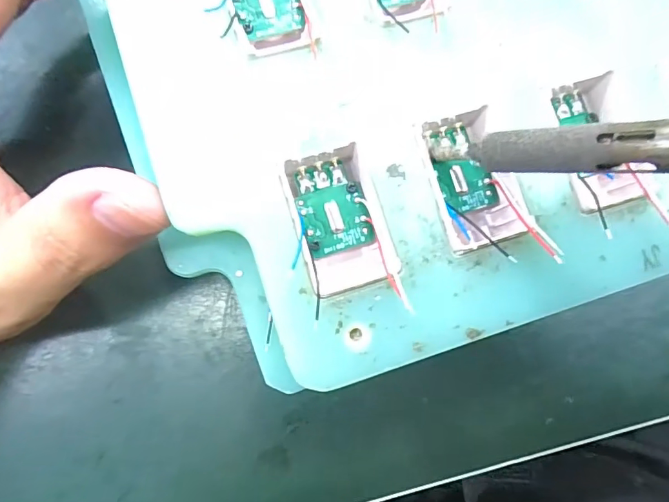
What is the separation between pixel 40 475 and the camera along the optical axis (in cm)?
18.2

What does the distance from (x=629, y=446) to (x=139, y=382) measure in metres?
0.302

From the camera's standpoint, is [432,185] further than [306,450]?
No

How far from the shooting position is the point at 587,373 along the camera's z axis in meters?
0.206

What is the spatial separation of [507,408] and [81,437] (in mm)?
174

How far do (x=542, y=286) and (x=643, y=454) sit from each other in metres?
0.278

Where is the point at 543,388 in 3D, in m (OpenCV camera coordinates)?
(0.091, 0.060, 0.205)

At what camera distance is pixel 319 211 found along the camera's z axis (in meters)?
0.110

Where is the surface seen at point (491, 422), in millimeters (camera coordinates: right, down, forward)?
(67, 73, 200)

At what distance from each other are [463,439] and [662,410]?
0.091m

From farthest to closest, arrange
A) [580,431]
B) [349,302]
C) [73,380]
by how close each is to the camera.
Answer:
[580,431], [73,380], [349,302]

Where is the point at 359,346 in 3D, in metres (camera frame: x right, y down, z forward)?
(0.005, 0.020, 0.100)

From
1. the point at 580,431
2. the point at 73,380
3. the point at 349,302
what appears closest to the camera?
the point at 349,302

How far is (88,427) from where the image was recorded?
18.3cm

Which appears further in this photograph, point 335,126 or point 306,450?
point 306,450

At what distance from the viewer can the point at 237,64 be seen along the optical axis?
0.104 m

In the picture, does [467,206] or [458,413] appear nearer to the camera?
[467,206]

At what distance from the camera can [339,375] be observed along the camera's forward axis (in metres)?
0.099

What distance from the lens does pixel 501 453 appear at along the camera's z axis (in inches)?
7.83

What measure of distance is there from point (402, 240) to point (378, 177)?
0.015 metres

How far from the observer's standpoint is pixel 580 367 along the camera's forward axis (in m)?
0.207

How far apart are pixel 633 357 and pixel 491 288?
0.148 metres

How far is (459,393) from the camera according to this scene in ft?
0.657
